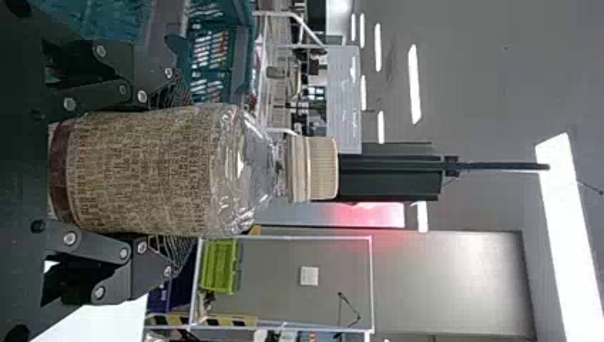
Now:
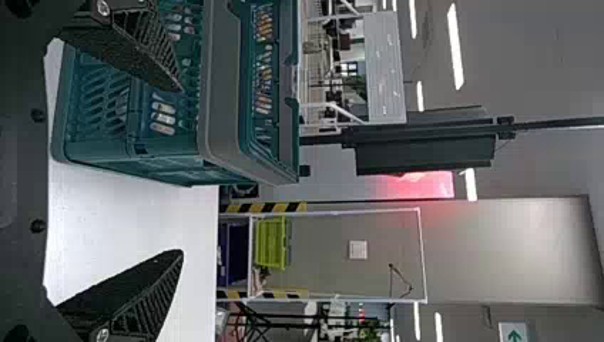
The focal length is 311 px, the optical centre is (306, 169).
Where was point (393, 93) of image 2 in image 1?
[352, 124]
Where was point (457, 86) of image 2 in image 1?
[415, 120]
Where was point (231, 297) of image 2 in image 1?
[172, 323]
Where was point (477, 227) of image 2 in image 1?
[424, 258]
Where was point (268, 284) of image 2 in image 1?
[213, 309]
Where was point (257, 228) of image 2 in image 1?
[205, 250]
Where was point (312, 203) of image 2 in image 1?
[267, 225]
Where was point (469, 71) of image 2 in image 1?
[426, 107]
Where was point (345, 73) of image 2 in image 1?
[312, 96]
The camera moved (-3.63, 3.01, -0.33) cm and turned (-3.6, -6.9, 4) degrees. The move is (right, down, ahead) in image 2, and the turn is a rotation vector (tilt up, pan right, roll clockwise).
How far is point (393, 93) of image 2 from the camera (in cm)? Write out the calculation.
Match in image 1: (352, 124)
Lens distortion: small
Without the rotation = (352, 124) rotated by (3.6, 6.9, -4) degrees = (388, 98)
Shift in x = 388 - 393 = -5 px, too small to triangulate
Depth by eye ≈ 166.4 cm
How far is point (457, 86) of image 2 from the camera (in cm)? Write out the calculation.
Match in image 1: (415, 120)
Lens distortion: small
Without the rotation = (415, 120) rotated by (3.6, 6.9, -4) degrees = (456, 87)
Shift in x = 456 - 457 = -1 px, too small to triangulate
Depth by eye ≈ 446.9 cm
